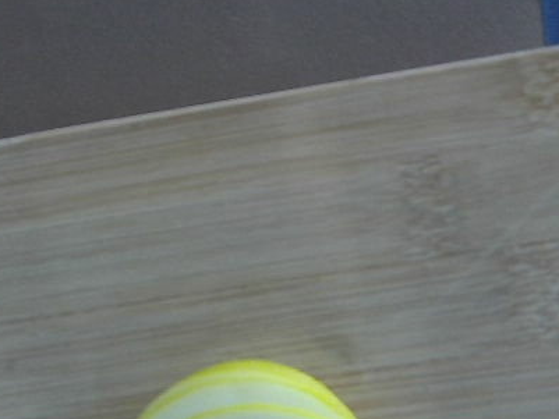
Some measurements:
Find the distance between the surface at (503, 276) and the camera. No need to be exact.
15 centimetres.
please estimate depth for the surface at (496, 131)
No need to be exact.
15 centimetres.
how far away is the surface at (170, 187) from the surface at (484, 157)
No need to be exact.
7 centimetres.
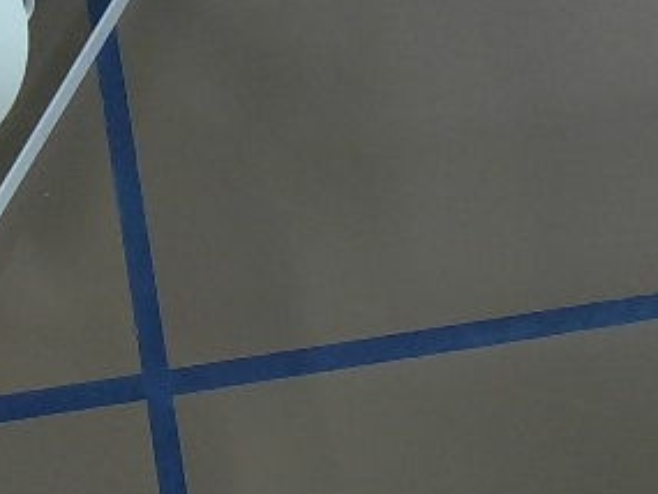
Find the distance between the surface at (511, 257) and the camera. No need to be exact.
42 centimetres.
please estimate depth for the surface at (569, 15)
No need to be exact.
44 centimetres.
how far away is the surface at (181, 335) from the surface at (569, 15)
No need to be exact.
20 centimetres.
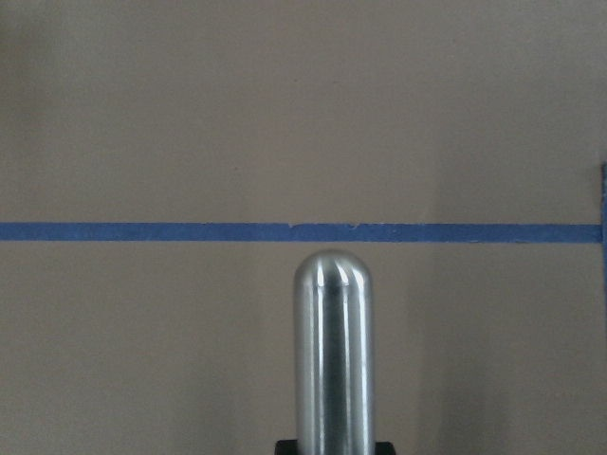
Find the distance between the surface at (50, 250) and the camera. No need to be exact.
23 centimetres.
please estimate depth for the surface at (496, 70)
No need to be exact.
24 centimetres.
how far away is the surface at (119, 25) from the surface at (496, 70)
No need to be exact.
21 centimetres.
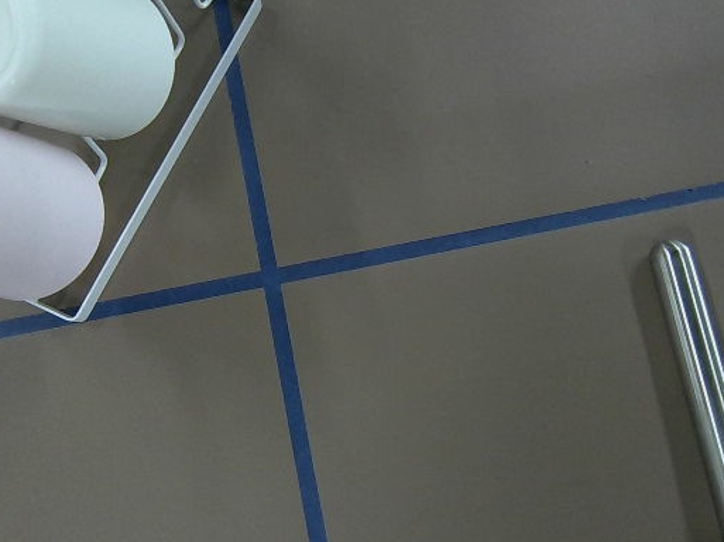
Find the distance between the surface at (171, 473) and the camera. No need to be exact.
37 centimetres.
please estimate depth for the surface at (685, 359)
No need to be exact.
38 centimetres.
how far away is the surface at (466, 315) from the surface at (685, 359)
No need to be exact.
13 centimetres.
